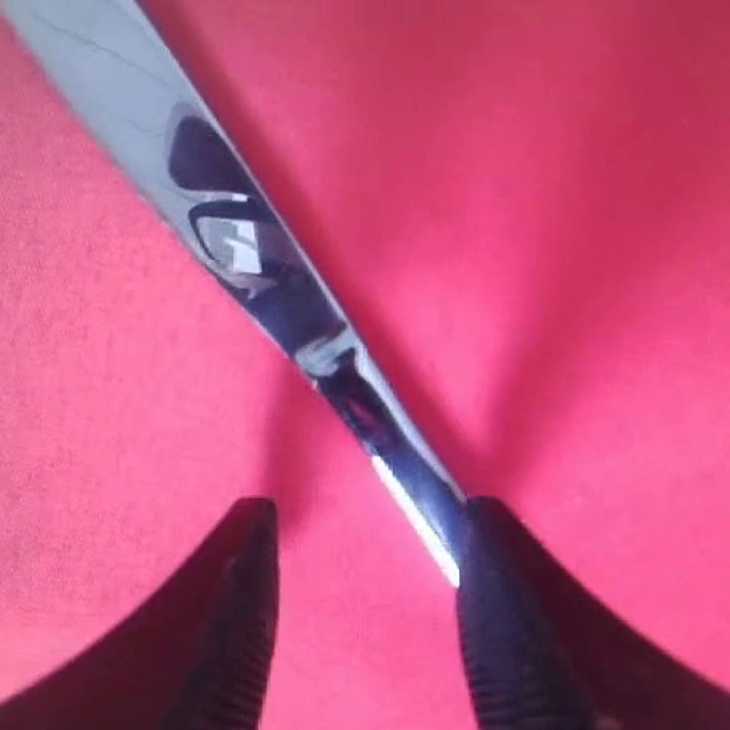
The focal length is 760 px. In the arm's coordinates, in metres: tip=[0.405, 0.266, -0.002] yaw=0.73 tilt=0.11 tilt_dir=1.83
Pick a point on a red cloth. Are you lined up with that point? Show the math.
Red cloth: at (579, 215)
Where the gripper would land: (370, 524)
Error right in the picture ~ 0.032 m
Error up in the picture ~ 0.053 m
Picture right, in the arm's axes = (cos(yaw), sin(yaw)) = (cos(0.73), sin(0.73)) = (0.745, 0.667)
Picture up, in the arm's axes = (-sin(yaw), cos(yaw)) = (-0.667, 0.745)
Move = error right * picture right + error up * picture up = 0.032 * (0.745, 0.667) + 0.053 * (-0.667, 0.745) = (-0.012, 0.061) m
Goal = tip + move = (0.405, 0.266) + (-0.012, 0.061) = (0.393, 0.327) m
Distance to move = sqrt((-0.012)**2 + 0.061**2) = 0.062 m
Lined up (within 0.02 m)? 0.062 >= 0.02, so no
